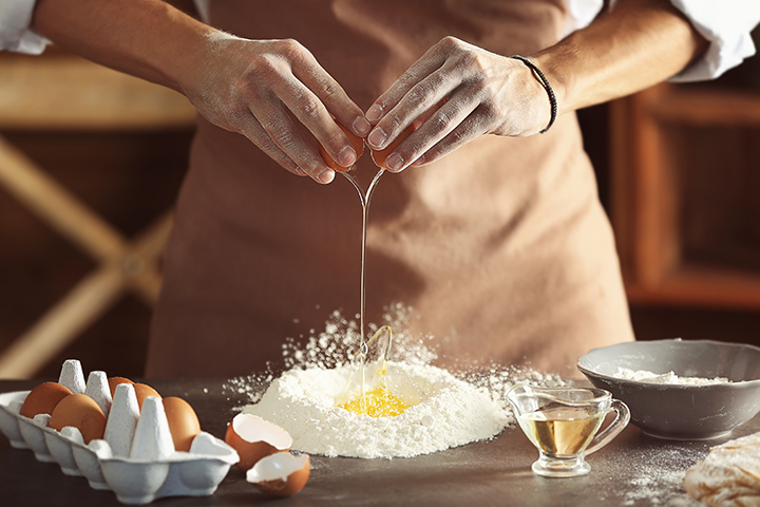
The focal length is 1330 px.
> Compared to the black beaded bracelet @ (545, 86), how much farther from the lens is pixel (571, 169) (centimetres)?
By about 20.8 cm.
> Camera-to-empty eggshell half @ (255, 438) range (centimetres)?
Estimated at 90.0 cm.
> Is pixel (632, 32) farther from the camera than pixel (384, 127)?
Yep
